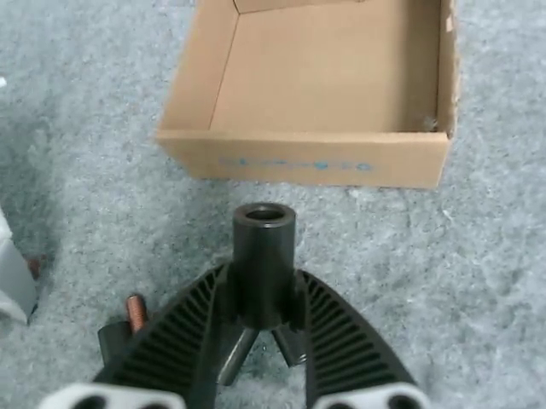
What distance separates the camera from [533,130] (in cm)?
21.0

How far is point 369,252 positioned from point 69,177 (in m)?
0.224

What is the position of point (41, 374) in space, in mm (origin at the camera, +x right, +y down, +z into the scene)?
(-146, 103, 232)

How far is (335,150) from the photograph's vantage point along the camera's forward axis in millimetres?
188

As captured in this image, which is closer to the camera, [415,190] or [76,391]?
[76,391]

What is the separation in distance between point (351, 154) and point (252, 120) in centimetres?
9.6

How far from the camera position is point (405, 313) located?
19.2 cm

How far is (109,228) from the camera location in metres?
0.259

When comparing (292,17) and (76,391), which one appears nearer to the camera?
(76,391)

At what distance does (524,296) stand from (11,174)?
356 millimetres

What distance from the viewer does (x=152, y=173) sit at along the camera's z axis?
0.267m

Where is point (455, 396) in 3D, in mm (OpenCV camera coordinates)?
(78, 86, 173)

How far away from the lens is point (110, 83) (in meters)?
0.315

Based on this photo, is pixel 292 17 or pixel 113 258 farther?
pixel 292 17

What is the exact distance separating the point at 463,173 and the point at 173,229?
17.5 centimetres

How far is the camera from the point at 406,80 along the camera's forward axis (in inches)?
9.49

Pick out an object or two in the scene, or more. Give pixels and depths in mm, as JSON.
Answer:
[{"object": "cardboard box", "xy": [308, 160], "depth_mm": 202}, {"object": "black sleeve", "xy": [264, 254], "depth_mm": 117}]

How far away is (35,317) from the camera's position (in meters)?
0.249
